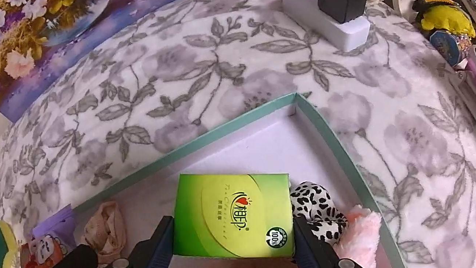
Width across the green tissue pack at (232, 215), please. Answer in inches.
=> Roughly 2.5 inches
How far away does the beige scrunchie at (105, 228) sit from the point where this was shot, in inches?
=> Roughly 6.8 inches
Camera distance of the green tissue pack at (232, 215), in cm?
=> Roughly 11.4 centimetres
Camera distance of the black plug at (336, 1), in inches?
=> Roughly 6.6 inches
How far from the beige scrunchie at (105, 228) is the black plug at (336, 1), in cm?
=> Roughly 31.4 centimetres
